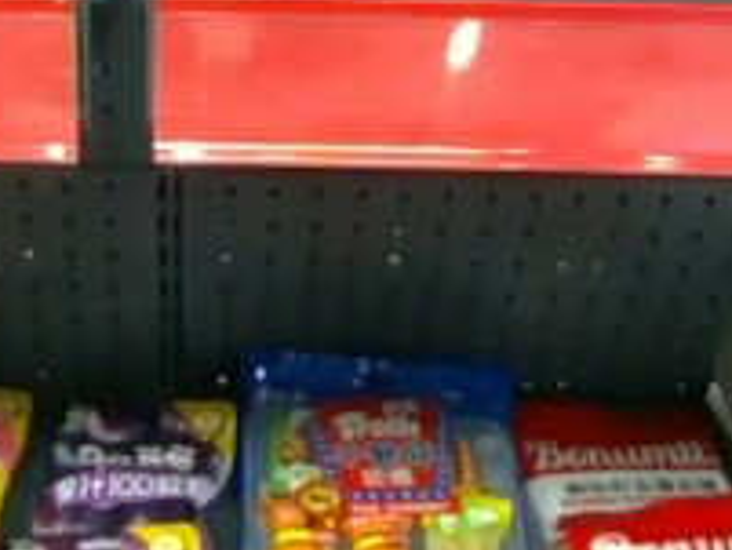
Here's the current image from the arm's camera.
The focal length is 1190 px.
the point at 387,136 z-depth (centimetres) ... 28.9
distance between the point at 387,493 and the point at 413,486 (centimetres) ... 1.5
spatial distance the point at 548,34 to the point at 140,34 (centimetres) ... 9.5
